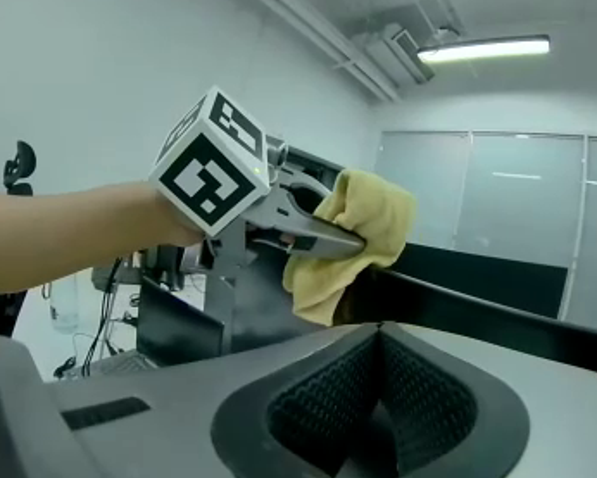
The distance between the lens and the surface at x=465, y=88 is 2.21 meters.
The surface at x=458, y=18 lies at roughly 1.86 meters from the camera.
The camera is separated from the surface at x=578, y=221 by 1.41 meters.
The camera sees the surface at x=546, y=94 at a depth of 1.53 meters.
